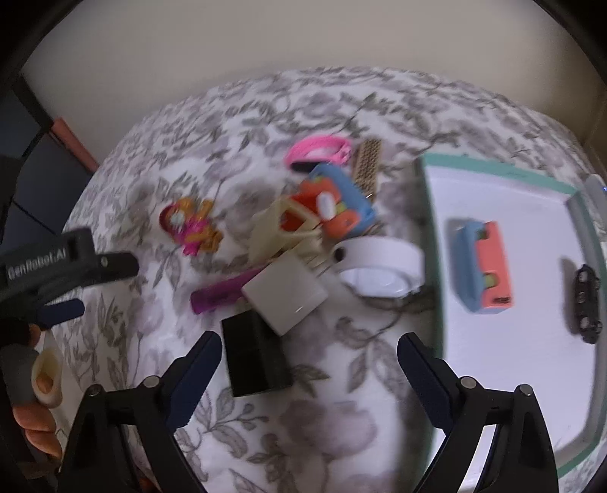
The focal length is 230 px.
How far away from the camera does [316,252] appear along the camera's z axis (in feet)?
0.551

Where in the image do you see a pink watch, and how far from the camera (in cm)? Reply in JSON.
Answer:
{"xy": [319, 150], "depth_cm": 23.1}

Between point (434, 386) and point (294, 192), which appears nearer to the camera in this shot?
point (434, 386)

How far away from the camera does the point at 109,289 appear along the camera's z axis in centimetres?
22.8

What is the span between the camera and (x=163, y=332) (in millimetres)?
185

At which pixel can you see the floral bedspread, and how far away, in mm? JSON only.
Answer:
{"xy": [334, 417], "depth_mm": 134}

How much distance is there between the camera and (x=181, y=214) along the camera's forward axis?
0.651 ft

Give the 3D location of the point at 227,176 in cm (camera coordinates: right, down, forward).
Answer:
(-9.4, -10.6, 24.8)

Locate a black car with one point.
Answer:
(586, 303)

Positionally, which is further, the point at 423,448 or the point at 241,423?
the point at 241,423

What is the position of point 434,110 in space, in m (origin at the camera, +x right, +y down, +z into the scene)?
(0.172, -0.213, 0.229)

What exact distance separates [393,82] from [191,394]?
445 millimetres

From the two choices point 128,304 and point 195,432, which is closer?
point 195,432

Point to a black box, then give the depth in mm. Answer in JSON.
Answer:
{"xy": [254, 357], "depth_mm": 123}

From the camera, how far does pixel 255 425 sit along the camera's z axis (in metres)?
0.140

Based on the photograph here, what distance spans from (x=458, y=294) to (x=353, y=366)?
0.092 meters

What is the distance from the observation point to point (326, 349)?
15.4cm

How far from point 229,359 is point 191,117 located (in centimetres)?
48.2

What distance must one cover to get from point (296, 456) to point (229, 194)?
0.821 feet

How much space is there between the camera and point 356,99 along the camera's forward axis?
0.262 meters

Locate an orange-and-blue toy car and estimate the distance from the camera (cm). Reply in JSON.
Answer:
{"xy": [484, 262], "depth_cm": 12.9}

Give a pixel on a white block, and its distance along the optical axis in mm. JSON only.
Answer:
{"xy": [285, 294], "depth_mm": 146}

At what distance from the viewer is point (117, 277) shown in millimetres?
110
